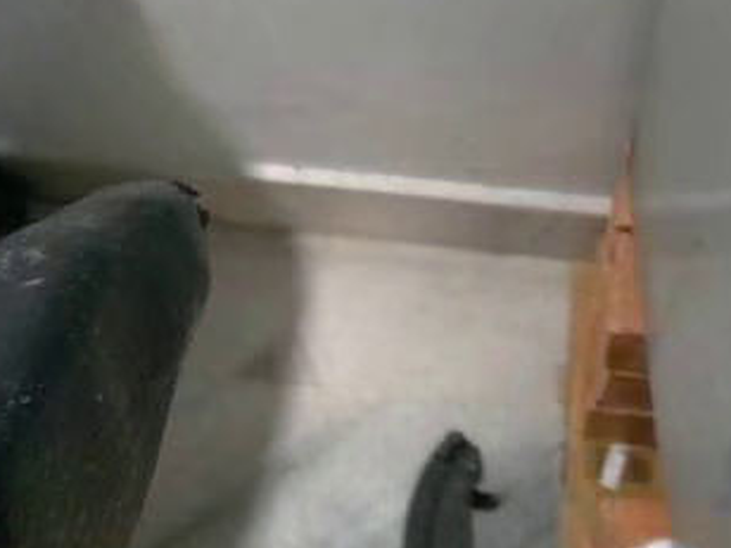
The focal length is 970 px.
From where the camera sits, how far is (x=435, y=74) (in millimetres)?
810

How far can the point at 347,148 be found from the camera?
2.965 feet

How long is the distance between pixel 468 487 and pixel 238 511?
0.654 feet

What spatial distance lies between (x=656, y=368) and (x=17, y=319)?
0.65 m

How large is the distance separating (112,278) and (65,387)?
1.2 centimetres

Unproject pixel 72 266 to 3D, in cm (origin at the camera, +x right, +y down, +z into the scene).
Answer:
(-2.2, -0.1, 7.6)

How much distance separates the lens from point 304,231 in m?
1.00

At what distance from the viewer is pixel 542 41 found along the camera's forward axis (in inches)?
30.08

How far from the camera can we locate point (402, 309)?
3.135 feet

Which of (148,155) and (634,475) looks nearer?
(634,475)

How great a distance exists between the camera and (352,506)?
863 mm

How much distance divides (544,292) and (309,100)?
0.30 metres

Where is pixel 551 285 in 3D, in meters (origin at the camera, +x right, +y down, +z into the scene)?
(0.186, 0.011, 0.960)

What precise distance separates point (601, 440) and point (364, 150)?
0.34 meters

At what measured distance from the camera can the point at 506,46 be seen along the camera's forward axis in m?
0.78

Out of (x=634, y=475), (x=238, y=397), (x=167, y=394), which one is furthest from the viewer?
(x=238, y=397)

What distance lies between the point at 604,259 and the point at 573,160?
3.77 inches

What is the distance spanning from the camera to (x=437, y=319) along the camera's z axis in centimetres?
94.9

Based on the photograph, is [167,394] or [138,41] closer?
[167,394]

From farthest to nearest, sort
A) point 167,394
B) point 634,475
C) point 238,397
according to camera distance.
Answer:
point 238,397, point 634,475, point 167,394

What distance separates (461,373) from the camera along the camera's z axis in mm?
918

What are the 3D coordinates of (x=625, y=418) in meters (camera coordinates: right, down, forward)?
(0.210, 0.117, 0.783)
